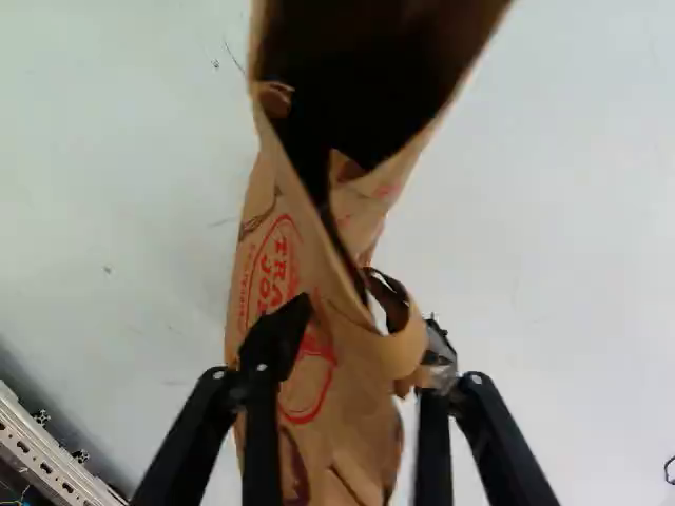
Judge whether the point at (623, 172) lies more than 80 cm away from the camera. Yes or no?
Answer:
no
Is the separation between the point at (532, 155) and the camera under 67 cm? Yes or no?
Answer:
yes
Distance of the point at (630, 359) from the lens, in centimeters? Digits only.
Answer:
57.1
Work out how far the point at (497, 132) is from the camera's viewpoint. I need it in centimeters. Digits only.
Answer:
38.2
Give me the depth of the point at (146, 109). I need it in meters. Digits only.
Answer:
0.318
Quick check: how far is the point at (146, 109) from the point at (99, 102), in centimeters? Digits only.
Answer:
5.6
